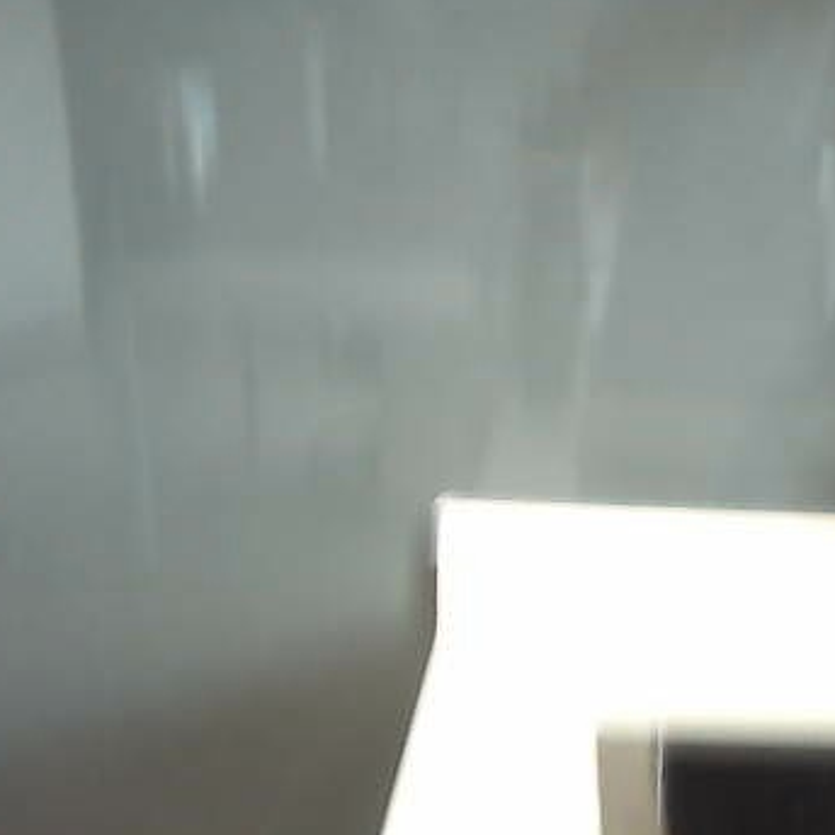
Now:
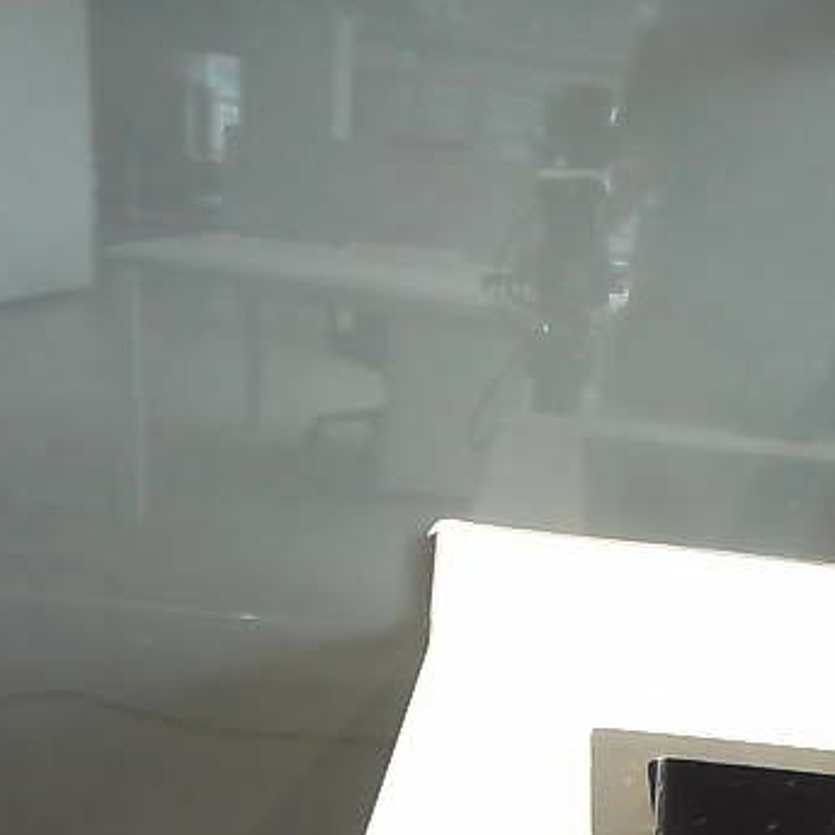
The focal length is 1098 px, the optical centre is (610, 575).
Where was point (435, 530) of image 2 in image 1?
[436, 508]
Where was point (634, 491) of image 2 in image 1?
[622, 467]
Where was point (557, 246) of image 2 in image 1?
[530, 239]
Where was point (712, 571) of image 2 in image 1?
[701, 537]
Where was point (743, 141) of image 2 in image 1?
[699, 127]
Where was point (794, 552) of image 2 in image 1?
[778, 513]
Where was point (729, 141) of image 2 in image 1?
[685, 128]
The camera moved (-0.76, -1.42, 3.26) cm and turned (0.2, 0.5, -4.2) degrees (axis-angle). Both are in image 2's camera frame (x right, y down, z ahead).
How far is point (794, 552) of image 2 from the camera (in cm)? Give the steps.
Same point in image 1: (778, 513)
Lens distortion: small
Corrected for the turn = (778, 513) rotated by (-0.2, -0.5, 4.2) degrees = (772, 529)
Parallax in y = 529 - 552 = -23 px
Pixels from centre = 529 - 575 = -46 px
Depth = (focal length × move down - pixels from centre × move ahead) / parallax = (1098 × (-1.42) - (-46) × 3.26) / (-23) = (-1559.16 - (-149.96)) / (-23) = -1409.2 / (-23) = 61.3 cm
